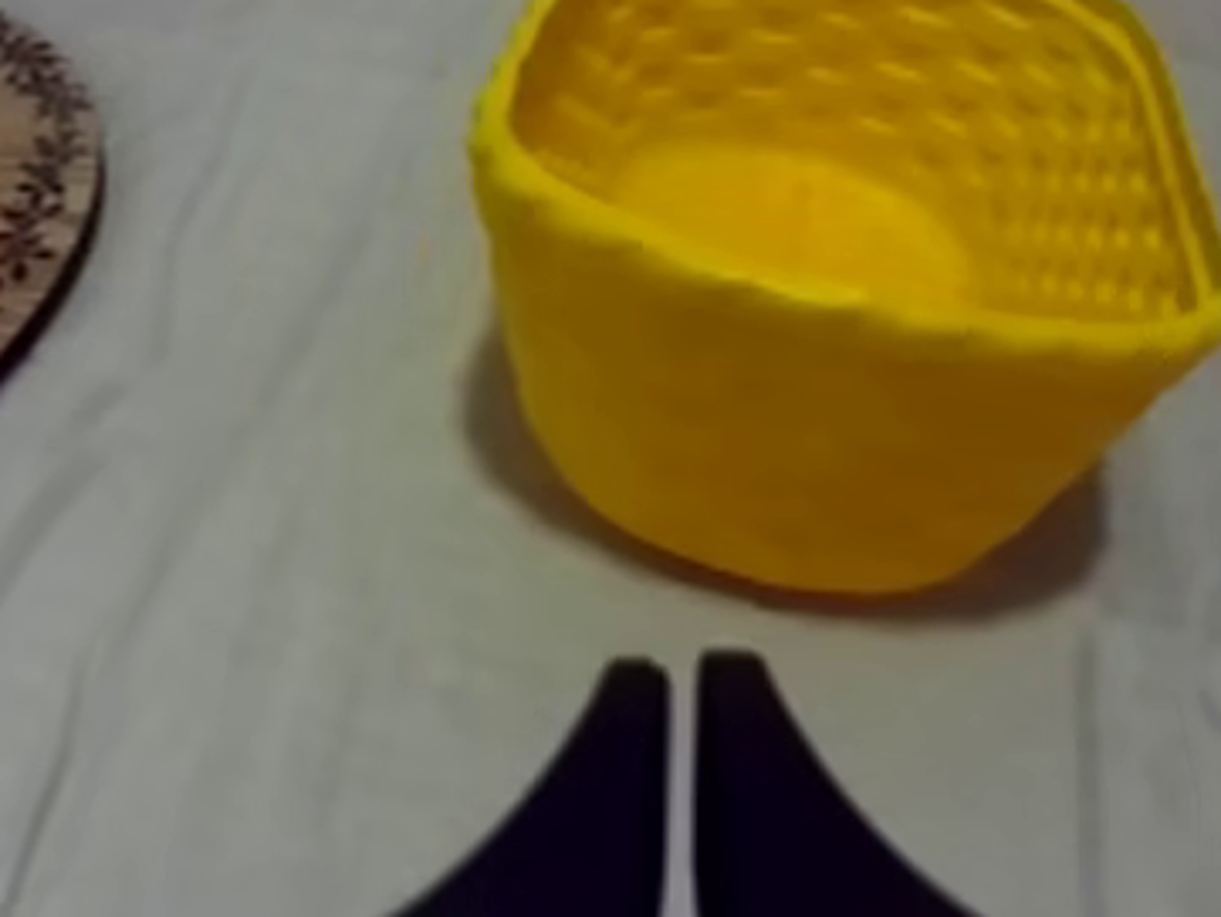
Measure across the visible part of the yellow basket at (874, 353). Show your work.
Real size ≈ 16.1 cm
Opposite edges: (489, 91), (1163, 391)
Size in pixels = sqrt((1163 - 489)^2 + (391 - 91)^2) = 738 px
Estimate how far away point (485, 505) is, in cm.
33.6
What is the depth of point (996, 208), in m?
0.435
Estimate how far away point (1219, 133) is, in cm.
56.3
